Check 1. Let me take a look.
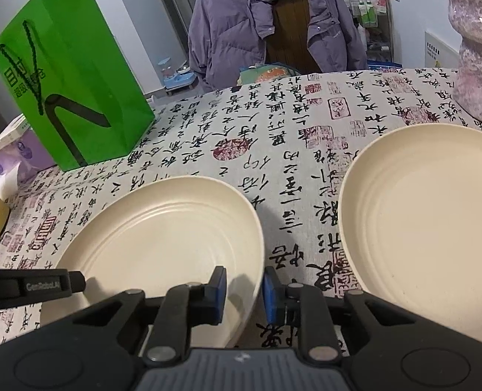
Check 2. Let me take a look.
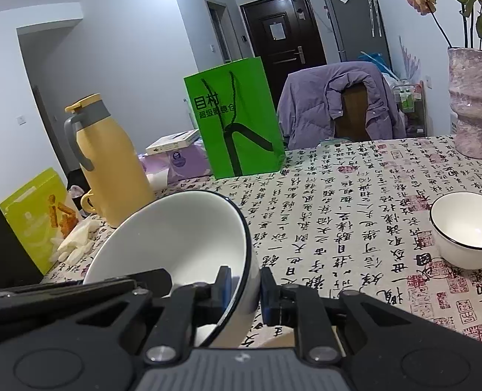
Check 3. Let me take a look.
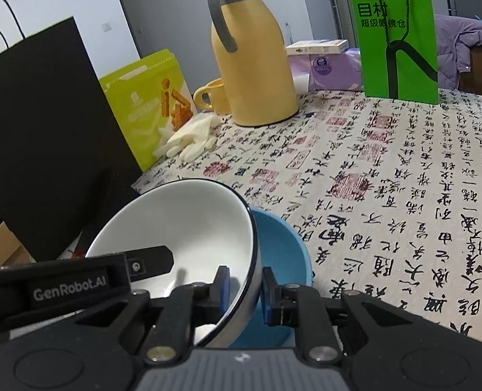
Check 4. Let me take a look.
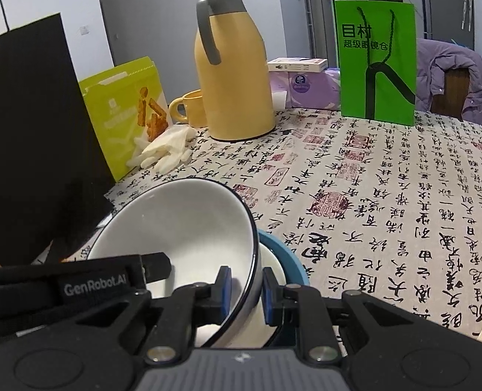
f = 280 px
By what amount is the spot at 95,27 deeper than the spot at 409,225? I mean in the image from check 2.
It's 90.8 inches deeper.
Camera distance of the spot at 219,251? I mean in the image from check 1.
The depth is 7.3 inches.
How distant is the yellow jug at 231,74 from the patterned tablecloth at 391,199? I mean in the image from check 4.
Estimated: 13.5 inches.
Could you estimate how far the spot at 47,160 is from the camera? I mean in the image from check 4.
I'd estimate 13.4 inches.
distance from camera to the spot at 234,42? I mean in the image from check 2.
Its depth is about 152.1 inches.
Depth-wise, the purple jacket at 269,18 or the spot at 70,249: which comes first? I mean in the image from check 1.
Going with the spot at 70,249.
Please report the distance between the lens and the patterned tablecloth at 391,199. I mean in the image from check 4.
Depth: 12.9 inches.
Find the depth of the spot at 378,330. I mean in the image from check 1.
Somewhere near 2.3 inches.
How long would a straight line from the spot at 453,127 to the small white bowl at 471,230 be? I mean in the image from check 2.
Roughly 52.5 inches.
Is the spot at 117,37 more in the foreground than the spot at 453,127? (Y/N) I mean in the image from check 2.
N
